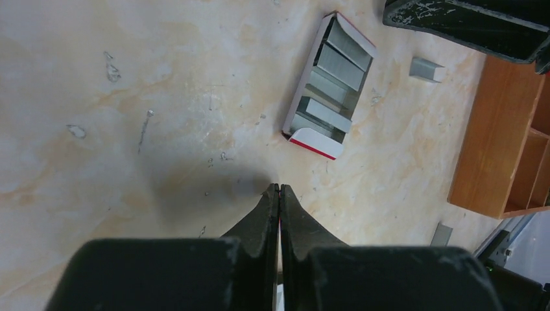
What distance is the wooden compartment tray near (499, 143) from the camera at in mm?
265
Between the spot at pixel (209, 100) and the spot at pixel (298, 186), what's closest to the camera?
spot at pixel (209, 100)
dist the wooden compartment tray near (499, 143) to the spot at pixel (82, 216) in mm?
329
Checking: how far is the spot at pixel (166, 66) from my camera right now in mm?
111
